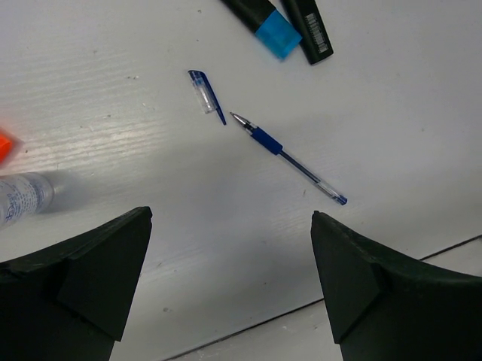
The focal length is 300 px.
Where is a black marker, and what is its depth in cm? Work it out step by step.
Position in the image: (303, 13)
Edge pixels: (299, 31), (321, 21)
Apparent size = sqrt((321 - 299)**2 + (31 - 21)**2) = 24 px
True size ~ 2.1 cm
Distance = focal length * true size / apparent size = 300 * 2.1 / 24 = 26.2 cm
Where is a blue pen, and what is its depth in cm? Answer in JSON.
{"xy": [260, 135], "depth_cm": 25.3}
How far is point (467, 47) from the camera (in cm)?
30.5
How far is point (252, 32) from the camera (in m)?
0.249
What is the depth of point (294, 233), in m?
0.276
